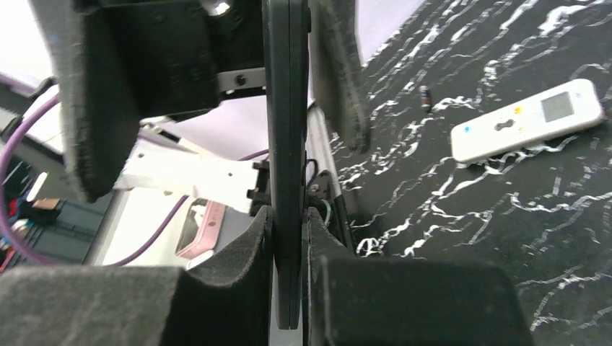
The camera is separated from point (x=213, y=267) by 0.08 m.
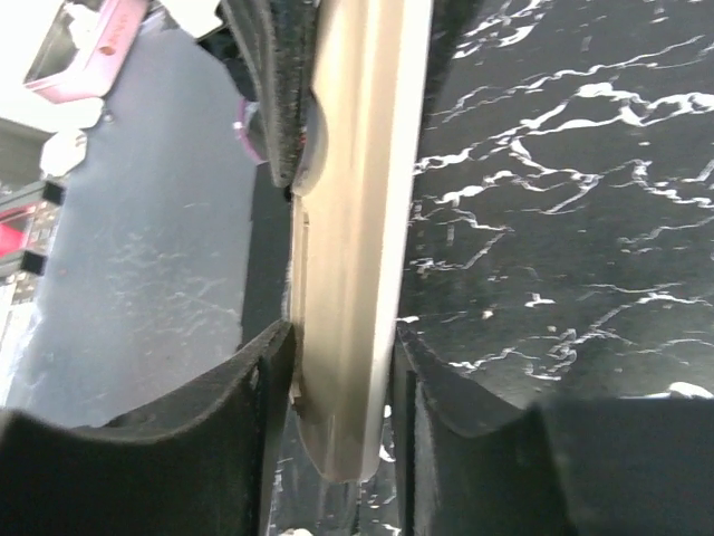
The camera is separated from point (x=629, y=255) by 0.30 m.
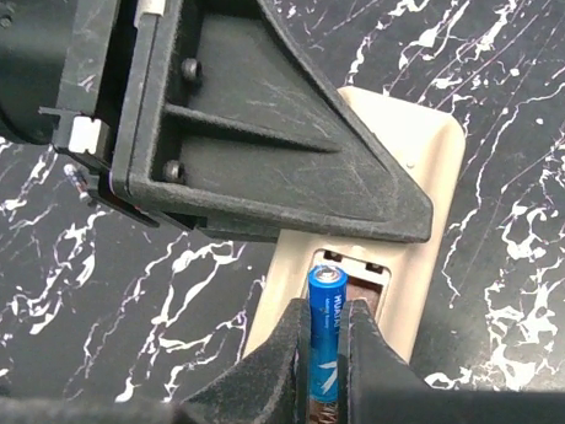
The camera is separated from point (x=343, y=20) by 0.48 m.
